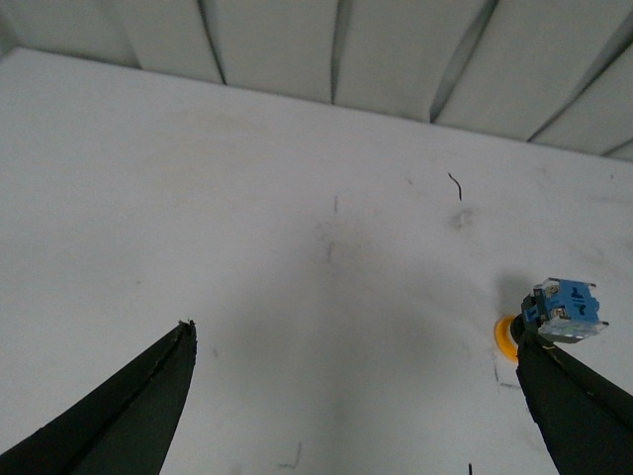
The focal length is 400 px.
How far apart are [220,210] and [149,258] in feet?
0.241

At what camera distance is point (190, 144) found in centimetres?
39.7

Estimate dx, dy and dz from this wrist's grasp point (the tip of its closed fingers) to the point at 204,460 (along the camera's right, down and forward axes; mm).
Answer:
(-80, 116, 146)

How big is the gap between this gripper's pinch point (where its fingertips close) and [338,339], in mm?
205

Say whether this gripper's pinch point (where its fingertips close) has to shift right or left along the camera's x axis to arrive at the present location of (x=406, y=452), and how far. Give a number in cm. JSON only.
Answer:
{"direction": "right", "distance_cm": 5.0}

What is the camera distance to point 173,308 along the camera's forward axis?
303 millimetres

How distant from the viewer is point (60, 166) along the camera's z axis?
0.371m

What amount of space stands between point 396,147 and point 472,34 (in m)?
0.125

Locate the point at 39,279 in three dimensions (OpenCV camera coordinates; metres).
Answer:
(-0.218, 0.029, 0.307)

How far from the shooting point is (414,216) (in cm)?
37.2

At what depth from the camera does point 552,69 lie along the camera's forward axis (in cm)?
34.2

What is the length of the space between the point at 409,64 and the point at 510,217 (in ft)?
0.573

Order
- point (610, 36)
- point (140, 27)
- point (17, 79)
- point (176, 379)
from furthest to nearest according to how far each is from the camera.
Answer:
point (17, 79)
point (140, 27)
point (610, 36)
point (176, 379)

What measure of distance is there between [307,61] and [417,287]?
241mm

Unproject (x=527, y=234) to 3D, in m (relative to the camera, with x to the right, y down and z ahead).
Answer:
(0.200, -0.008, 0.372)

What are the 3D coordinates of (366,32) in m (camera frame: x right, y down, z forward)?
(0.044, -0.185, 0.345)

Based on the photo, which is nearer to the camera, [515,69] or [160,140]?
[515,69]

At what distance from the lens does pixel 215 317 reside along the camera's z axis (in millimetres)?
301

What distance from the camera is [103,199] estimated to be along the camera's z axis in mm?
354

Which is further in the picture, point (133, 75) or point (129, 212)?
point (133, 75)

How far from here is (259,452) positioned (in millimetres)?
253

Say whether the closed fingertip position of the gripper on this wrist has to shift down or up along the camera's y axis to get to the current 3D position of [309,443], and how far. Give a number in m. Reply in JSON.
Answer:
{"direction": "down", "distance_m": 0.111}

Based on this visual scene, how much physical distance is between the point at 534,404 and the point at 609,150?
0.443 m

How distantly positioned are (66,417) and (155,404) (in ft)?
0.055

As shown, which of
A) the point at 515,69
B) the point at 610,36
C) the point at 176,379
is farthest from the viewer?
the point at 515,69

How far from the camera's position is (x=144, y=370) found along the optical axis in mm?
78

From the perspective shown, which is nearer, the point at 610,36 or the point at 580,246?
the point at 610,36
